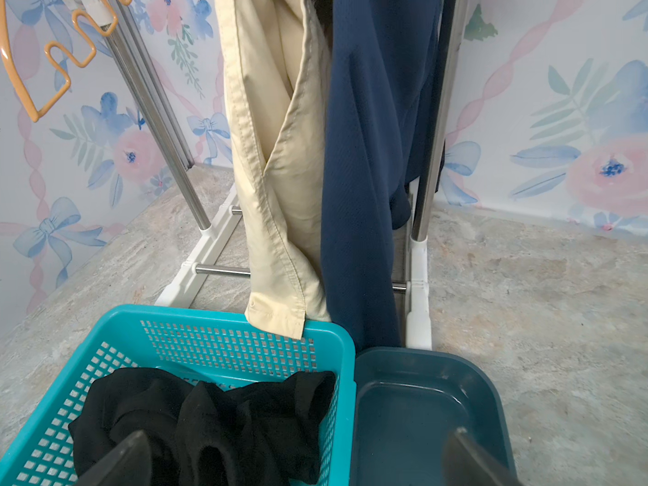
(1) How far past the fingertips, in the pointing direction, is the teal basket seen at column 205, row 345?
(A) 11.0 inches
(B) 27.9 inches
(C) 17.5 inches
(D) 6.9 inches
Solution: A
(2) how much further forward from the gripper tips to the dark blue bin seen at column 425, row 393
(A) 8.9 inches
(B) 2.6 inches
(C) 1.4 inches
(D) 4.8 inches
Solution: A
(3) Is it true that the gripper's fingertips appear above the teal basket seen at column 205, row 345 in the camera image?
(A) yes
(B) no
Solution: B
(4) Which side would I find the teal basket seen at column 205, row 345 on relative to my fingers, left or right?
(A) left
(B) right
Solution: A
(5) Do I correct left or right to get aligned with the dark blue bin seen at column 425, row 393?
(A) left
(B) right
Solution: B
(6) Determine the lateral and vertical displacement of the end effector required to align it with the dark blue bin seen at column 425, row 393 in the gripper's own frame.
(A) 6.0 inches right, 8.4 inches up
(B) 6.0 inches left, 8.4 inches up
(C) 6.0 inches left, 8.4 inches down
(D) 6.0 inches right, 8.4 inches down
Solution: D
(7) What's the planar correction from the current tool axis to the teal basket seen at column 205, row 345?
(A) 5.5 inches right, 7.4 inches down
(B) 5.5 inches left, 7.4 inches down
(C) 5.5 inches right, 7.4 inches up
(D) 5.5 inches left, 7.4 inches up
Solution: B
